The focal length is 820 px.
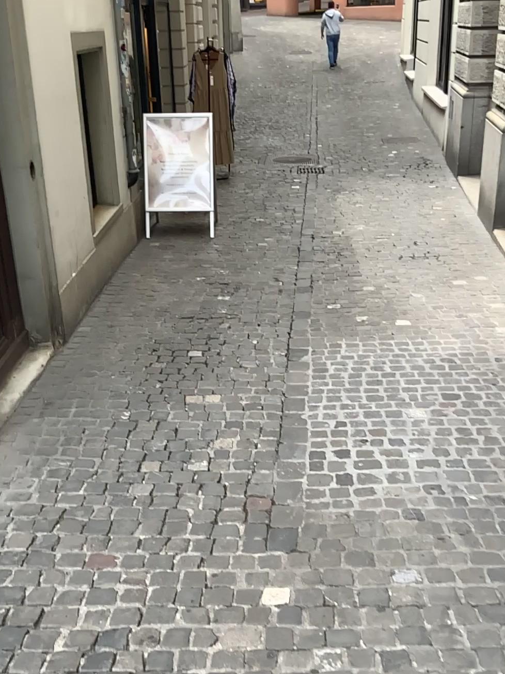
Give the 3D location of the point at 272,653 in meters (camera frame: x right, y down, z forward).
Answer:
(0.06, 0.94, 2.41)

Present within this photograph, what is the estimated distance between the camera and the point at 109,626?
2.54 metres

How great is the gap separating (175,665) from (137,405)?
1.97 meters

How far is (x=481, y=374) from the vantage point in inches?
177

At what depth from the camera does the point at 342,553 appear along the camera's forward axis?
2.93 metres

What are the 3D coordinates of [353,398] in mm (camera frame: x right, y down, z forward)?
(526, 317, 4257)

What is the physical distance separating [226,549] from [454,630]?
0.88 m

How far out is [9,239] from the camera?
14.8ft

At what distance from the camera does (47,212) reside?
4807 millimetres

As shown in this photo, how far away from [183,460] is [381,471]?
873 mm

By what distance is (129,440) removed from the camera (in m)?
3.83

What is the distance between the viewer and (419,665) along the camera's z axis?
234 centimetres

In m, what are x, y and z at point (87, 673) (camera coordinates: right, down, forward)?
(-0.48, 0.97, 2.34)

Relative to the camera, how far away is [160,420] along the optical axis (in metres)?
4.03

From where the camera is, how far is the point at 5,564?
2.86 m
